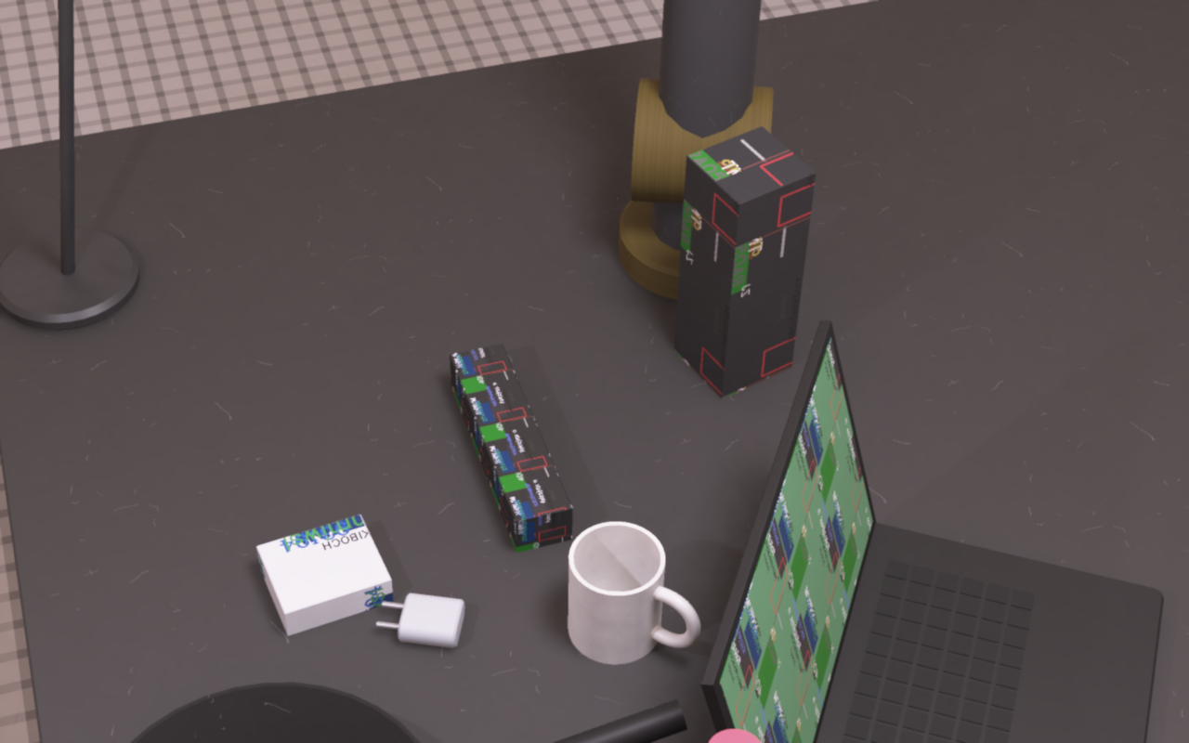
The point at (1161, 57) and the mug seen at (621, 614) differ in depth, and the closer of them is the mug seen at (621, 614).
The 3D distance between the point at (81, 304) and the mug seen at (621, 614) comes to 0.58 meters.
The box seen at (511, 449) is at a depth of 1.52 meters.
